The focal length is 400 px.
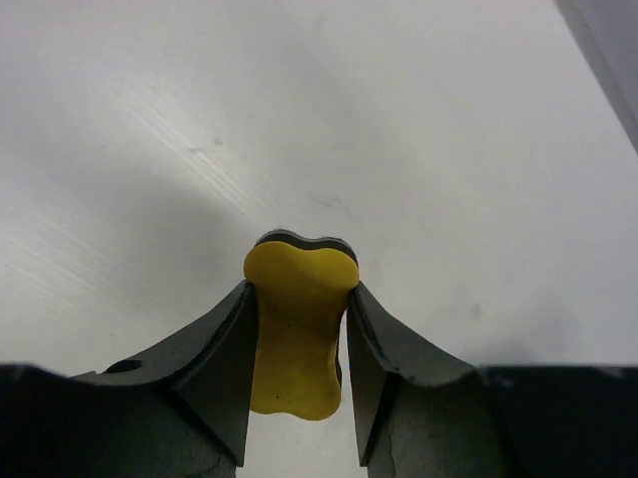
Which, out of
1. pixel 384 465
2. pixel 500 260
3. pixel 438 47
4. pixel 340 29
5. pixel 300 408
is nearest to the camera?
pixel 384 465

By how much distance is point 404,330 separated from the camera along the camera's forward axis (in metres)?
0.097

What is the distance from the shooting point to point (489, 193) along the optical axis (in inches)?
14.77

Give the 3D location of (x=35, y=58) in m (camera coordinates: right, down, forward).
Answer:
(-0.169, -0.107, 0.234)

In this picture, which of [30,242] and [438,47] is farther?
[438,47]

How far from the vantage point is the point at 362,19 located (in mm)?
305

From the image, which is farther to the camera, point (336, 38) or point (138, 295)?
point (336, 38)

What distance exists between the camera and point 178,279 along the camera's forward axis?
0.285 metres

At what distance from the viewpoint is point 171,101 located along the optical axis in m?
0.265

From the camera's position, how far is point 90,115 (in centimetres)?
24.9

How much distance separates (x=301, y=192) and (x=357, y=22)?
137 mm

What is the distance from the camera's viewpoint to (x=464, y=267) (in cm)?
37.8

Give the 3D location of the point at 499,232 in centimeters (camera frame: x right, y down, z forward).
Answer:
(17.6, -0.6, 38.7)

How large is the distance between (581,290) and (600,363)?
10.8cm

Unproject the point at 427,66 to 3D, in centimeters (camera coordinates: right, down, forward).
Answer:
(9.0, -14.4, 33.1)

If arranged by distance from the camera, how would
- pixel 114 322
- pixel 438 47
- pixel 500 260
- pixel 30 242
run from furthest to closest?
pixel 500 260, pixel 438 47, pixel 114 322, pixel 30 242

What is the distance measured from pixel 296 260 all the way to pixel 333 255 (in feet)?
0.041

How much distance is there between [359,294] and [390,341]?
37 millimetres

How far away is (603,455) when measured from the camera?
0.030m

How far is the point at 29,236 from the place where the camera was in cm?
24.7

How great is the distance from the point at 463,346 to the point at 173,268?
0.286 metres

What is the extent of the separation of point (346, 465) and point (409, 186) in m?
0.264

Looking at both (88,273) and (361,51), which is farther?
(361,51)
